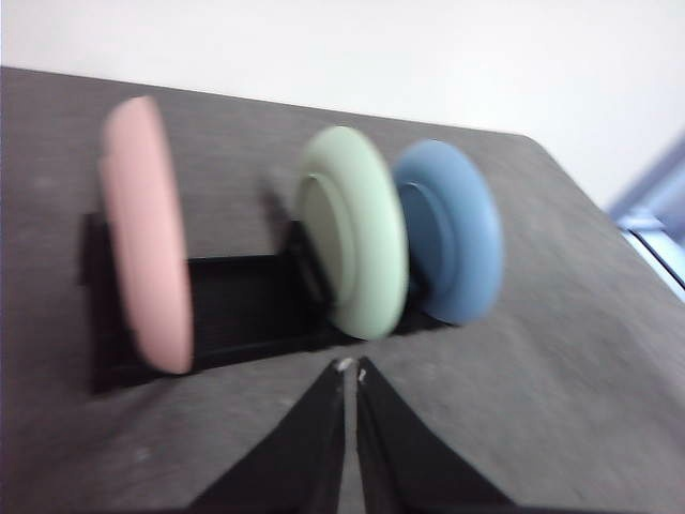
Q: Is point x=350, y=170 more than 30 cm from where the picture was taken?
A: yes
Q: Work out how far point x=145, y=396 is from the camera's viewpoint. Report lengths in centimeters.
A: about 39.1 cm
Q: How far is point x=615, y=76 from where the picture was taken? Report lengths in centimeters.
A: about 108.2 cm
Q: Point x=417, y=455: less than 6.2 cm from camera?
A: no
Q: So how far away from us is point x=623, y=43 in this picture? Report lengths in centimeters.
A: about 99.9 cm
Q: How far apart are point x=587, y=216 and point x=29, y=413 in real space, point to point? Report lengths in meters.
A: about 0.944 m
